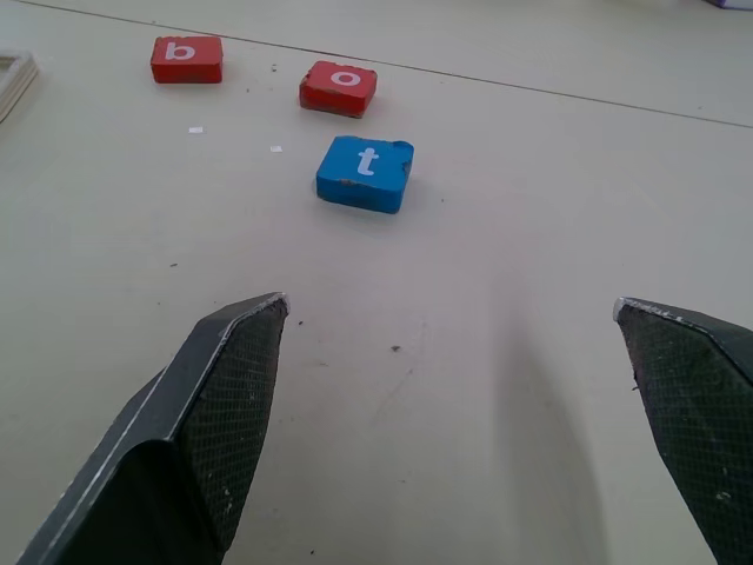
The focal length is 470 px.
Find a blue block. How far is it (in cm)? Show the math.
Location: (365, 173)
Endpoints: (322, 162), (408, 179)
Size in pixels = sqrt((408 - 322)^2 + (179 - 162)^2) = 88 px
True size ≈ 3.0 cm
Depth = focal length * true size / size in pixels = 470 * 3.0 / 88 = 16.0 cm
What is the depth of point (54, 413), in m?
0.10
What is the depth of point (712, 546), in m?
0.07
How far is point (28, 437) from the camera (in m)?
0.09
